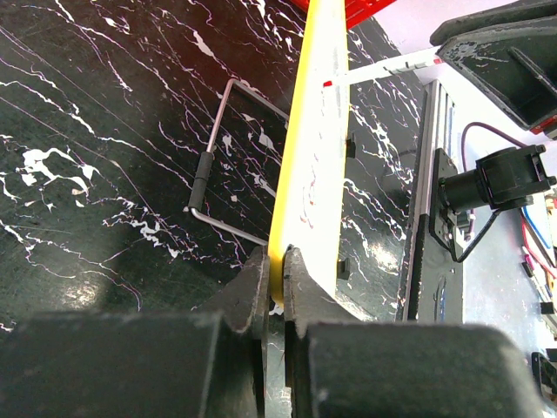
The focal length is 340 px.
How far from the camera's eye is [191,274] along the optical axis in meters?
0.258

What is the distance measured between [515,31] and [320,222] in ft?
0.480

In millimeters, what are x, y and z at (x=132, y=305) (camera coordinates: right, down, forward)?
(-98, 62, 225)

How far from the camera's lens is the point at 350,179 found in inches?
16.79

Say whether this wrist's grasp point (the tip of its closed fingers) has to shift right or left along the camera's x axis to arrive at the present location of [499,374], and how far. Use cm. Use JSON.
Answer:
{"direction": "right", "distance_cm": 2.2}

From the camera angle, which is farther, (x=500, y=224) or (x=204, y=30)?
(x=500, y=224)

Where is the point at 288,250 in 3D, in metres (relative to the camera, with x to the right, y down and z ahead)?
(0.004, 0.015, 0.137)

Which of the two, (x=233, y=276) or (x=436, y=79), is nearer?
(x=233, y=276)

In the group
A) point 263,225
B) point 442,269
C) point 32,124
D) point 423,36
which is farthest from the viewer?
point 423,36

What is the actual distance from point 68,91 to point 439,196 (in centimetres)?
52.8

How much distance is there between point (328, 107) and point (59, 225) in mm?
187

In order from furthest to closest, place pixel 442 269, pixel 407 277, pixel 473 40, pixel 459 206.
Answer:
pixel 459 206, pixel 442 269, pixel 407 277, pixel 473 40

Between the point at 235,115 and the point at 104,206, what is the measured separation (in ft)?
0.507

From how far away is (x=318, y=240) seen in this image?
0.203 metres

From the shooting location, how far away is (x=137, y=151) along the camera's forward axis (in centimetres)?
25.5

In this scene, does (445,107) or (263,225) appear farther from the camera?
(445,107)

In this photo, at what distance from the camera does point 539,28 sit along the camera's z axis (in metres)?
0.175

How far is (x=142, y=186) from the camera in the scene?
0.824 feet

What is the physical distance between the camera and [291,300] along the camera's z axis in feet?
0.299

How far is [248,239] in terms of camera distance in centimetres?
30.0

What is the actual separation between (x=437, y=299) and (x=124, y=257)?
43.3cm

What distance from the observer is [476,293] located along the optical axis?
57.9 cm

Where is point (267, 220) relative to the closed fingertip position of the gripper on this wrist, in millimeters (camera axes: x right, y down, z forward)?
(-10, -11, 172)

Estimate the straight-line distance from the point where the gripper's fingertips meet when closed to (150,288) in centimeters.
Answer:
12.8

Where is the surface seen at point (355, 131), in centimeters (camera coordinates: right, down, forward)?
(10.4, -11.2, 46.7)

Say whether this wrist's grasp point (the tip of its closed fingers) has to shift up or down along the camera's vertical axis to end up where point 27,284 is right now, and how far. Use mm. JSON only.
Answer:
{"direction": "down", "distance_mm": 22}

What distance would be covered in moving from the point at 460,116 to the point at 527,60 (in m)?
0.667
